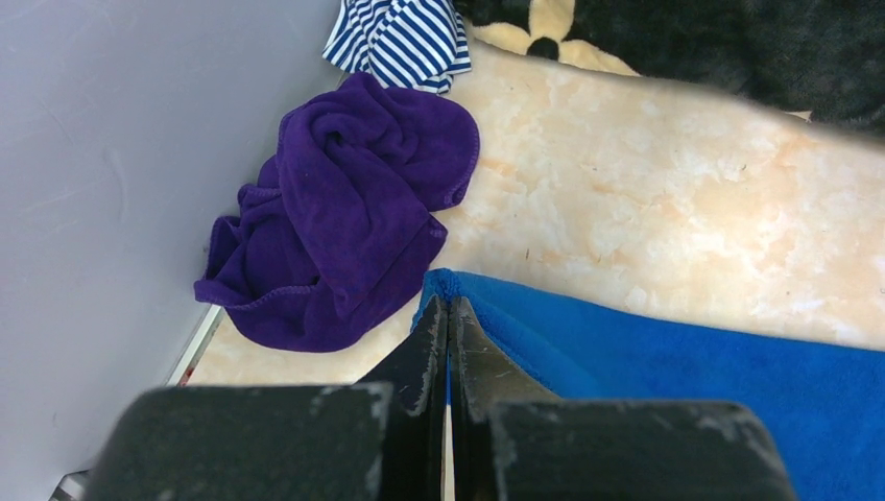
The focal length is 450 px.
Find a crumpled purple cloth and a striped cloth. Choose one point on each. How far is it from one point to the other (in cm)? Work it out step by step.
Crumpled purple cloth: pixel (335, 209), depth ≈ 33.9 cm
Striped cloth: pixel (402, 42), depth ≈ 36.4 cm
Offset in the image plane ≈ 14.6 cm
Depth offset = 36.4 − 33.9 = 2.5 cm
Distance = √(offset in the image plane² + depth offset²) = √(14.6² + 2.5²) = 14.8 cm
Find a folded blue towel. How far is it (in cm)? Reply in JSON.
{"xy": [678, 366], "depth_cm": 31.5}
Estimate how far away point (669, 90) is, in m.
0.38
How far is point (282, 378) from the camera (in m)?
0.36
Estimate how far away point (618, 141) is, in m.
0.38
